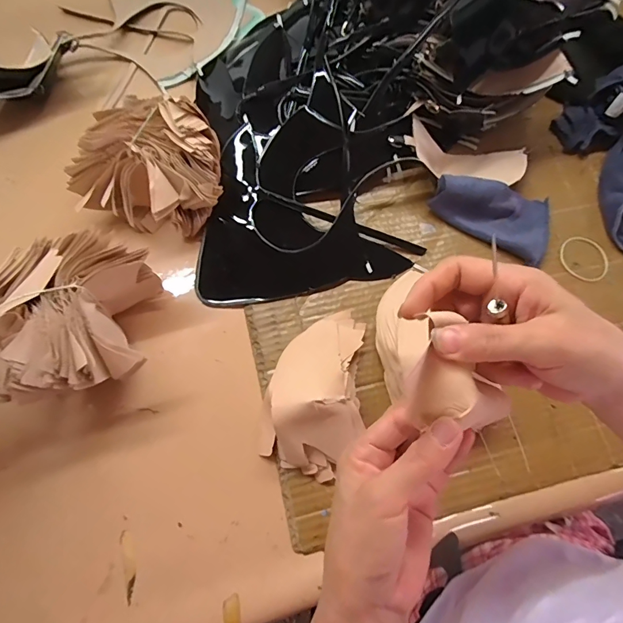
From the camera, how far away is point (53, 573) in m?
0.359

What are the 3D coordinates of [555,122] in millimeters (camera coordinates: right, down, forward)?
(319, -247, 527)

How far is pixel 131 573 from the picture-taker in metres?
0.364

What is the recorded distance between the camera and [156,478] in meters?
0.391

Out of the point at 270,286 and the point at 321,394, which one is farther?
the point at 270,286

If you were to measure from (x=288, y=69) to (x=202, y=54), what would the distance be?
150mm

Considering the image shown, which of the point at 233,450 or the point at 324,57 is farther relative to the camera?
the point at 324,57

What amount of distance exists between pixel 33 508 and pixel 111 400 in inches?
4.47

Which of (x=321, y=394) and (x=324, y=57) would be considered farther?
(x=324, y=57)

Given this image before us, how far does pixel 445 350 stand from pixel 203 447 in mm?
277

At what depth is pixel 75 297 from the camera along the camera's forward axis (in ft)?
1.194

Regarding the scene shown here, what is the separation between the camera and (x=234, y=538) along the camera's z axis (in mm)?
374

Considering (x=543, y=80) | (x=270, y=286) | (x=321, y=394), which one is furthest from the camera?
(x=270, y=286)

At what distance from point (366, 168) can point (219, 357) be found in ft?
0.898

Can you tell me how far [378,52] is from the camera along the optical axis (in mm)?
475

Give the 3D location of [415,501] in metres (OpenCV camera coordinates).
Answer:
(0.064, 0.119, 0.253)

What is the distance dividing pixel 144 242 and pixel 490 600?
0.469m

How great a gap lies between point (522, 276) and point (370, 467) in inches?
5.55

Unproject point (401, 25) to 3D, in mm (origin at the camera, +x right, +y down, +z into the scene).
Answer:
(108, -346, 488)

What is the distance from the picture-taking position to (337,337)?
41.9cm

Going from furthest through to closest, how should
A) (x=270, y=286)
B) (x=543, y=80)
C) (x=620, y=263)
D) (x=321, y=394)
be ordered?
(x=270, y=286), (x=620, y=263), (x=543, y=80), (x=321, y=394)

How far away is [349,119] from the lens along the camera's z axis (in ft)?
1.502

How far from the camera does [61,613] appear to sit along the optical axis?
13.68 inches
